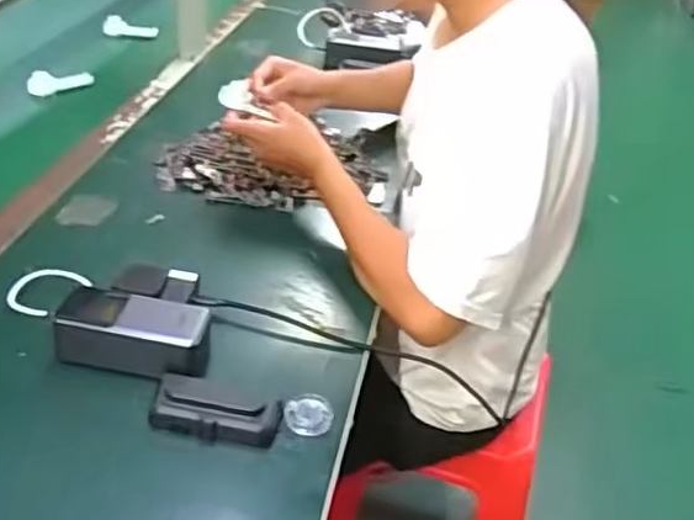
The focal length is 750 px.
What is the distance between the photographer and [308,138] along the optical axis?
0.858 m

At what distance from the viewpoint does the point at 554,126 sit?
2.321 feet

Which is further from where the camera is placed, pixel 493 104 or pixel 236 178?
pixel 236 178

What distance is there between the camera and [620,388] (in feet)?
7.213

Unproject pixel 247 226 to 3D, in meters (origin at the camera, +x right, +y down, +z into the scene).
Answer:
(-0.117, -0.040, 0.882)

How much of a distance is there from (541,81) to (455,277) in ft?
0.658

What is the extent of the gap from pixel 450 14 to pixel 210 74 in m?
0.541

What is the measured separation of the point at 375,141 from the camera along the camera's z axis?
3.649ft

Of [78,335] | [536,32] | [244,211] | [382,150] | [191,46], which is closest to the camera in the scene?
[78,335]

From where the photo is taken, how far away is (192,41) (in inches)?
48.93

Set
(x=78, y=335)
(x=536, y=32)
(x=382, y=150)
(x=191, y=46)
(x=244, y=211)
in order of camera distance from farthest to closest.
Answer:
1. (x=191, y=46)
2. (x=382, y=150)
3. (x=244, y=211)
4. (x=536, y=32)
5. (x=78, y=335)

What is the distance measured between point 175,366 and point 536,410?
58.0 centimetres

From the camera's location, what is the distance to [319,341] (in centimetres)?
73.2

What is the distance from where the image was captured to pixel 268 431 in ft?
2.020

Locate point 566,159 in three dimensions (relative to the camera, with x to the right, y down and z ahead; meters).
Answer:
(0.216, -0.099, 0.743)

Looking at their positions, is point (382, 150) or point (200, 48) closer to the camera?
point (382, 150)

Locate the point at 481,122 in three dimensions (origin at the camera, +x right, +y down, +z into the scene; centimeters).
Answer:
(13.6, -14.0, 76.6)

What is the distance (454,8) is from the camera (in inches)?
31.06

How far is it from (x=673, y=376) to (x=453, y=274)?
1.698 metres

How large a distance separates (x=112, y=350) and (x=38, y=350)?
0.299 ft

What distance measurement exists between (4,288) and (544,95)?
54.5 cm

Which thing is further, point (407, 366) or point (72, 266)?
point (407, 366)

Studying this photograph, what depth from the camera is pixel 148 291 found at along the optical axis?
0.693 metres
